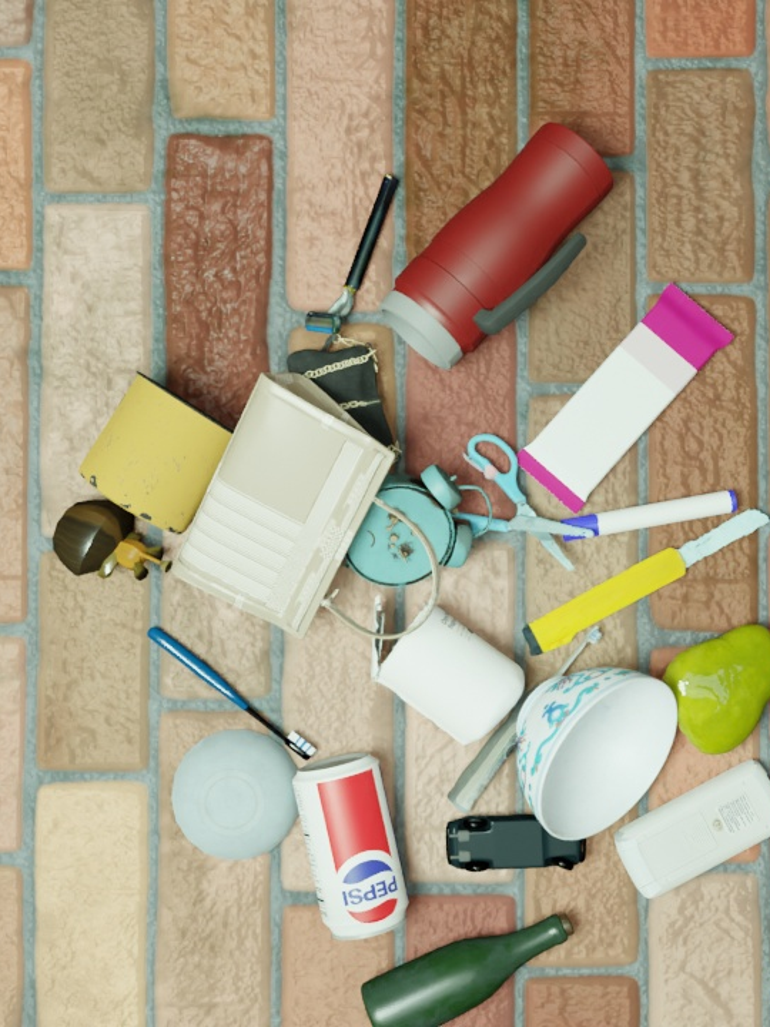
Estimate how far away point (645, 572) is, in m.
1.057
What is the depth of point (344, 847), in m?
0.998
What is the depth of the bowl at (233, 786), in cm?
104.8
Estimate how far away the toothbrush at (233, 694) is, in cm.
106.2
